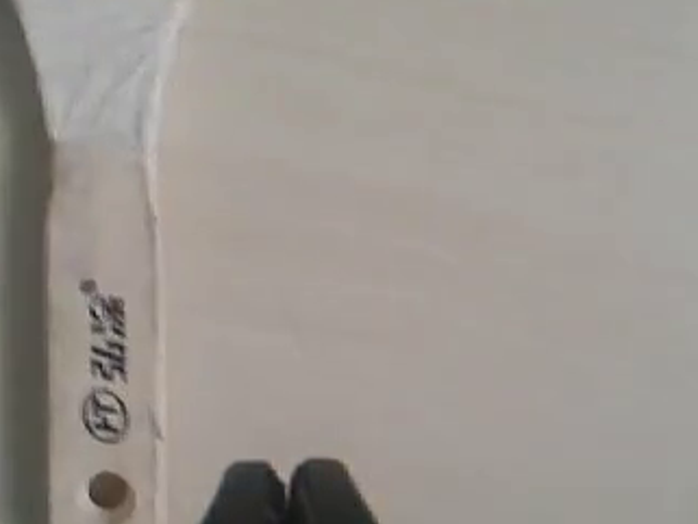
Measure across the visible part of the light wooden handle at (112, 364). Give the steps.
Physical span ≈ 2.3 cm
Edges: (51, 364), (159, 364)
Apparent span = 159 - 51 = 108 px
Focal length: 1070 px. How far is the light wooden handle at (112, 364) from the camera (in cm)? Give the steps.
Distance = focal length * physical span / apparent span = 1070 * 2.3 / 108 = 22.8 cm
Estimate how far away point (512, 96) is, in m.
0.227
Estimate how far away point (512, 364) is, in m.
0.242
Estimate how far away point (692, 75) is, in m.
0.226
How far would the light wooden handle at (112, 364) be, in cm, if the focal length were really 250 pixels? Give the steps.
Distance = focal length * physical span / apparent span = 250 * 2.3 / 108 = 5.3 cm
